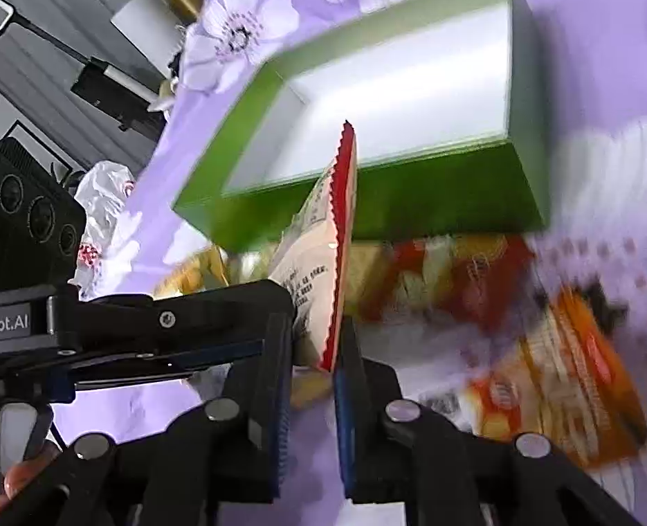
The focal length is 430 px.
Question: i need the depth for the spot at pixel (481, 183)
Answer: 18.5 centimetres.

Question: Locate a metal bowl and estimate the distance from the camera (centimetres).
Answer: I don't see the metal bowl anywhere in the frame.

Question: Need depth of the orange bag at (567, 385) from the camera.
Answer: 12.3 centimetres.

